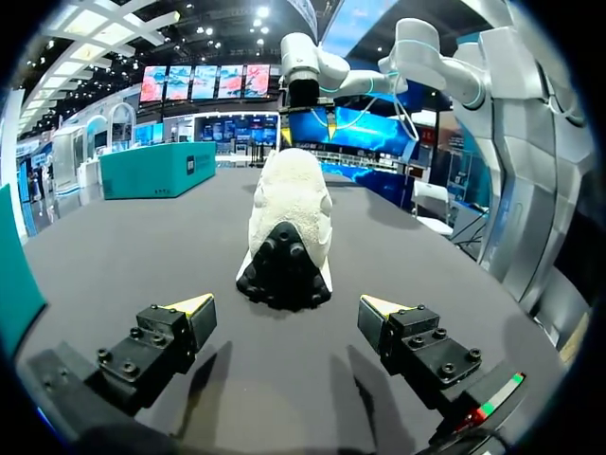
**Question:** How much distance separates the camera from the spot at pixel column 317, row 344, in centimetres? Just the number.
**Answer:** 13.0

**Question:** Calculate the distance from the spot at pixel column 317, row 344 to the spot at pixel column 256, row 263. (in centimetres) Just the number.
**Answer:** 8.0

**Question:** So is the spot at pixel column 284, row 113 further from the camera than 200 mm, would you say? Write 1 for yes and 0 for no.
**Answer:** 1

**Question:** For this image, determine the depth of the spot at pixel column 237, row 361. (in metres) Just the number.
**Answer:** 0.109

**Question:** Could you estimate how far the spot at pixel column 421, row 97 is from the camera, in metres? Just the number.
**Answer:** 2.302

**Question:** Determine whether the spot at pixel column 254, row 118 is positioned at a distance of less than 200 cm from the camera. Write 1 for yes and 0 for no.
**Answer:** 0

